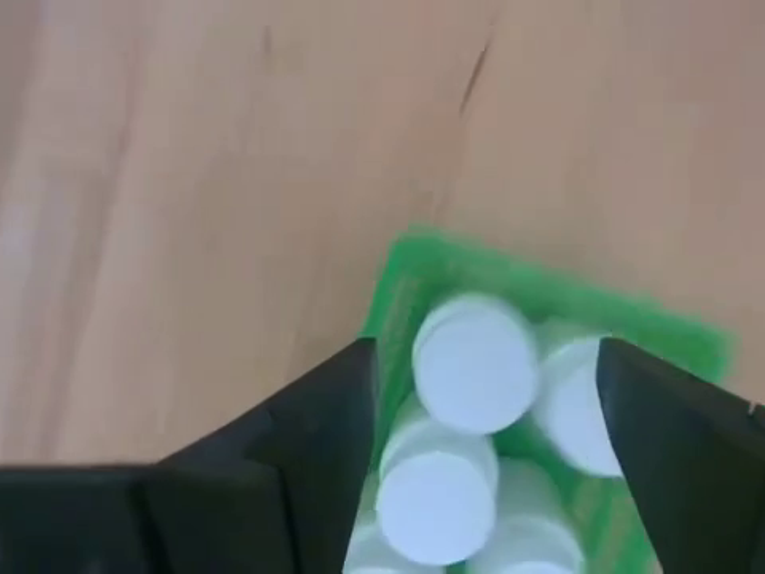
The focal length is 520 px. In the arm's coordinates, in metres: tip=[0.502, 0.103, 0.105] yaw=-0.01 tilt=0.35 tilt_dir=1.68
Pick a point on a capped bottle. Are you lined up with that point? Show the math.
Capped bottle: at (474, 365)
Spot straight below the gripper: (475, 346)
Error right in the picture ≈ -0.001 m
Error up in the picture ≈ -0.006 m
Picture right, in the arm's axes = (cos(yaw), sin(yaw)) = (cos(-0.01), sin(-0.01)) = (1.000, -0.010)
Picture up, in the arm's axes = (-sin(yaw), cos(yaw)) = (0.010, 1.000)
Move = error right × picture right + error up × picture up = -0.001 × (1.000, -0.010) + (-0.006) × (0.010, 1.000) = (-0.001, -0.006) m
New position = tip + move = (0.502, 0.103) + (-0.001, -0.006) = (0.501, 0.097) m
Distance to move = √((-0.001)² + (-0.006)²) = 0.006 m
Lined up (within 0.02 m)? 0.006 < 0.02, so yes
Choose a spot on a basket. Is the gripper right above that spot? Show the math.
Basket: at (561, 303)
Spot straight below the gripper: (475, 346)
Error right in the picture ≈ 0.039 m
Error up in the picture ≈ 0.010 m
Picture right, in the arm's axes = (cos(yaw), sin(yaw)) = (cos(-0.01), sin(-0.01)) = (1.000, -0.010)
Picture up, in the arm's axes = (-sin(yaw), cos(yaw)) = (0.010, 1.000)
Move = error right × picture right + error up × picture up = 0.039 × (1.000, -0.010) + 0.010 × (0.010, 1.000) = (0.039, 0.010) m
New position = tip + move = (0.502, 0.103) + (0.039, 0.010) = (0.541, 0.113) m
Distance to move = √(0.039² + 0.010²) = 0.040 m
Lined up (within 0.02 m)? 0.040 ≥ 0.02, so no
